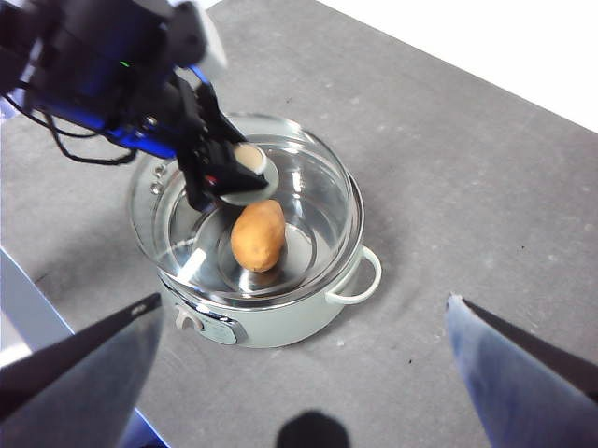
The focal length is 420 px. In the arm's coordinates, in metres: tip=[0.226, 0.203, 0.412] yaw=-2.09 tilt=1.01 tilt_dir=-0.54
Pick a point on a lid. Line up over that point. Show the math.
Lid: at (314, 191)
Spot straight below the gripper: below the picture
Gap right in the picture ~ 0.023 m
Gap up in the picture ~ 0.300 m
Picture right, in the arm's axes = (cos(yaw), sin(yaw)) = (cos(-2.09), sin(-2.09)) = (-0.496, -0.868)
Picture up, in the arm's axes = (-sin(yaw), cos(yaw)) = (0.868, -0.496)
Move = gap right * picture right + gap up * picture up = 0.023 * (-0.496, -0.868) + 0.300 * (0.868, -0.496) = (0.249, -0.169) m
New position = tip + move = (0.226, 0.203) + (0.249, -0.169) = (0.475, 0.034) m
Length of the move = sqrt(0.249**2 + (-0.169)**2) = 0.301 m
Already lined up (within 0.02 m)? 0.301 >= 0.02, so no
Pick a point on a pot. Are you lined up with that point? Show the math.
Pot: at (279, 307)
Spot straight below the gripper: below the picture
Gap right in the picture ~ -0.015 m
Gap up in the picture ~ 0.121 m
Picture right, in the arm's axes = (cos(yaw), sin(yaw)) = (cos(-2.09), sin(-2.09)) = (-0.496, -0.868)
Picture up, in the arm's axes = (-sin(yaw), cos(yaw)) = (0.868, -0.496)
Move = gap right * picture right + gap up * picture up = -0.015 * (-0.496, -0.868) + 0.121 * (0.868, -0.496) = (0.112, -0.047) m
New position = tip + move = (0.226, 0.203) + (0.112, -0.047) = (0.338, 0.156) m
Length of the move = sqrt(0.112**2 + (-0.047)**2) = 0.121 m
Lined up (within 0.02 m)? 0.121 >= 0.02, so no
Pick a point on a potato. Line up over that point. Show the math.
Potato: at (259, 235)
Spot straight below the gripper: below the picture
Gap right in the picture ~ -0.043 m
Gap up in the picture ~ 0.223 m
Picture right, in the arm's axes = (cos(yaw), sin(yaw)) = (cos(-2.09), sin(-2.09)) = (-0.496, -0.868)
Picture up, in the arm's axes = (-sin(yaw), cos(yaw)) = (0.868, -0.496)
Move = gap right * picture right + gap up * picture up = -0.043 * (-0.496, -0.868) + 0.223 * (0.868, -0.496) = (0.215, -0.073) m
New position = tip + move = (0.226, 0.203) + (0.215, -0.073) = (0.441, 0.130) m
Length of the move = sqrt(0.215**2 + (-0.073)**2) = 0.227 m
Already lined up (within 0.02 m)? 0.227 >= 0.02, so no
